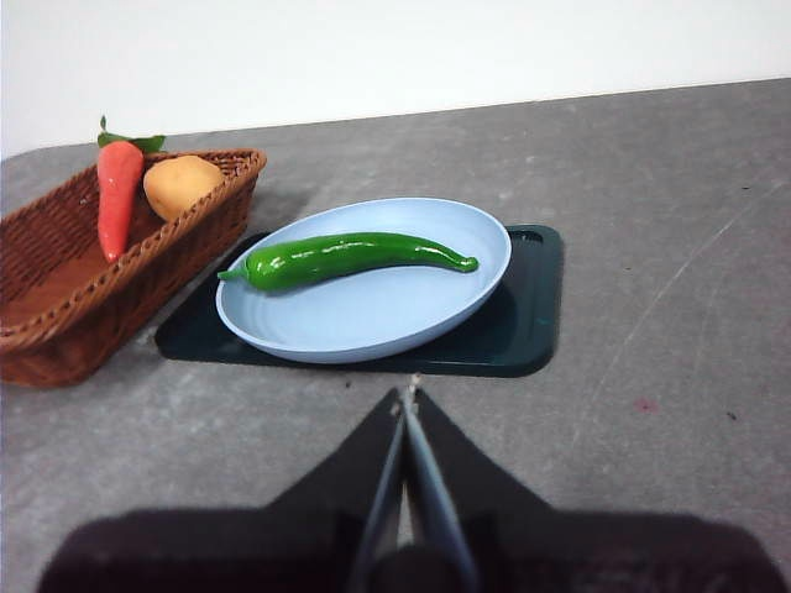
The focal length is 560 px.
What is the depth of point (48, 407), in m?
0.348
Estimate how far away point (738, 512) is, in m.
0.220
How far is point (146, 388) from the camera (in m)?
0.348
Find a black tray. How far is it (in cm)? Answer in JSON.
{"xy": [507, 340], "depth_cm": 32.1}
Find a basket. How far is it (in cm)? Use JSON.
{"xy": [69, 305], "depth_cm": 32.0}
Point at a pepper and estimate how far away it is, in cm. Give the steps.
Position in the image: (292, 264)
Opposite edges: (228, 269), (448, 248)
Size in the image = √((448 - 228)² + (269 - 248)²) = 221 px
Physical size ≈ 15.5 cm
Distance from the camera = focal length × physical size / size in the image = 560 × 15.5 / 221 = 39.3 cm
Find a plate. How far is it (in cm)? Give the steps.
Position in the image: (375, 314)
Opposite edges: (220, 317), (509, 245)
Size in the image = √((509 - 220)² + (317 - 245)²) = 298 px
Physical size ≈ 18.8 cm
Distance from the camera = focal length × physical size / size in the image = 560 × 18.8 / 298 = 35.3 cm
